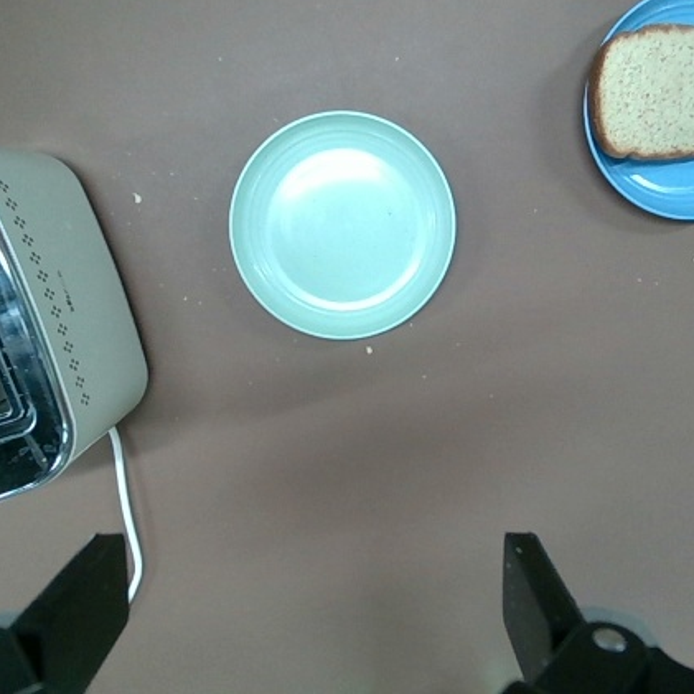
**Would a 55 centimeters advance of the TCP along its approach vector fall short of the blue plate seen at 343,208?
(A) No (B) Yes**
A

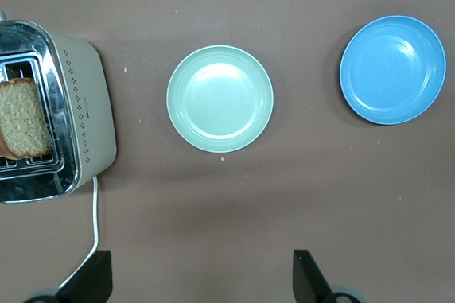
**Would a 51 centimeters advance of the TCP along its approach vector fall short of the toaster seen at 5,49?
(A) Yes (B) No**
B

